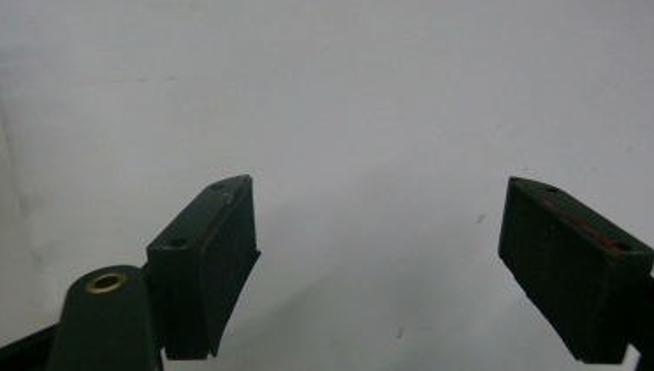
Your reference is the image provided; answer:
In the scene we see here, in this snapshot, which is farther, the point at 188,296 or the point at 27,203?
the point at 27,203

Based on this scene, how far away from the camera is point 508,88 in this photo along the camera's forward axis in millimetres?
190

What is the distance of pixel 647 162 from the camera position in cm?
16.1

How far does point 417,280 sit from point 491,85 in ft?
0.393

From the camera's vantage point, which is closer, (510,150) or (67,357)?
(67,357)

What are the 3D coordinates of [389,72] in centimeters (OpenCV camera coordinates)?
(3.2, -5.8, 19.6)

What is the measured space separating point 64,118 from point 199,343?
0.145 metres

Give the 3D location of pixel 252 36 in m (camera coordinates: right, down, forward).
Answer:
(-0.042, -0.084, 0.214)

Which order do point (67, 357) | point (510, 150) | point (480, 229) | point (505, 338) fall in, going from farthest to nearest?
1. point (510, 150)
2. point (480, 229)
3. point (505, 338)
4. point (67, 357)

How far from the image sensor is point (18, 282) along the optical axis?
12.3cm

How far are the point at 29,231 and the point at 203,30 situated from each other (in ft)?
0.444

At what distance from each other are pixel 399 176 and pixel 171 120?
0.336 ft

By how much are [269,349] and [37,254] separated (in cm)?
8.5

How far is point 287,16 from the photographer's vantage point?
22.8 centimetres

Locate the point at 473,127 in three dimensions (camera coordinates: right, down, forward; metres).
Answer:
(0.067, -0.027, 0.172)

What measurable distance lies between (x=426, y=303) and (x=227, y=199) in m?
0.072

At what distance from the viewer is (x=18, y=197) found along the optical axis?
0.469 ft

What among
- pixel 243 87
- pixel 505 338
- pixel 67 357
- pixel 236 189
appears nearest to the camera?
pixel 67 357

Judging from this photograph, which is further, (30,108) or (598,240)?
(30,108)

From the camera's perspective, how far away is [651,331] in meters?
0.061

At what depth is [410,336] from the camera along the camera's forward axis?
114mm

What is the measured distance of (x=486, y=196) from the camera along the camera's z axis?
5.82 inches

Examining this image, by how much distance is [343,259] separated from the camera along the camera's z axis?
0.130 metres
